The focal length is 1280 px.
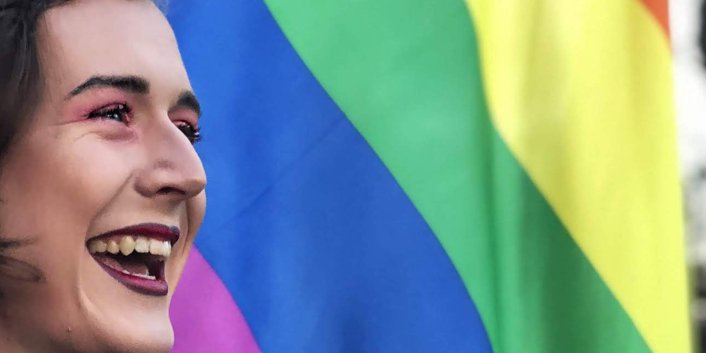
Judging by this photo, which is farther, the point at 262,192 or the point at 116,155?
the point at 262,192

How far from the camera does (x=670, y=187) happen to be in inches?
91.1

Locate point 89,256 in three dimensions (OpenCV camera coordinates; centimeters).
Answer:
(-39, 12, 189)

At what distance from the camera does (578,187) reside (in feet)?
7.76

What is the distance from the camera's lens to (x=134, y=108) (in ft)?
6.53

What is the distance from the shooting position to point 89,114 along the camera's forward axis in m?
1.94

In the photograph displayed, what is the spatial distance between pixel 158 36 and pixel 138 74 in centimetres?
11

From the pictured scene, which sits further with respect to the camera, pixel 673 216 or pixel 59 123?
pixel 673 216

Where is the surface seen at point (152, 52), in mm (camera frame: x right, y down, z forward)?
(-320, -198, 2033)

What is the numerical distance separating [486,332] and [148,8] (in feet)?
2.83

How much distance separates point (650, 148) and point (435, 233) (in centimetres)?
42

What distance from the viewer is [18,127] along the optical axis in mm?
1899

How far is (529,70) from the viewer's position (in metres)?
2.44

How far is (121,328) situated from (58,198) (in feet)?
0.70

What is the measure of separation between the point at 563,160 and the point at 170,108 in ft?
2.51

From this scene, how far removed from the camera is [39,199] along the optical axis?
1.88 m

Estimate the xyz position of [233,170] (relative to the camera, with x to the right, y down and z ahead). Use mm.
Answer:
(-239, -12, 2555)

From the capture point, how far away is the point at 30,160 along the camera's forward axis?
1.89 meters

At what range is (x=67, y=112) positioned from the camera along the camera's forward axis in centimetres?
192

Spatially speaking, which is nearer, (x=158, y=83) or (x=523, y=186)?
(x=158, y=83)

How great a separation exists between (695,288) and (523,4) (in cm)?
1112
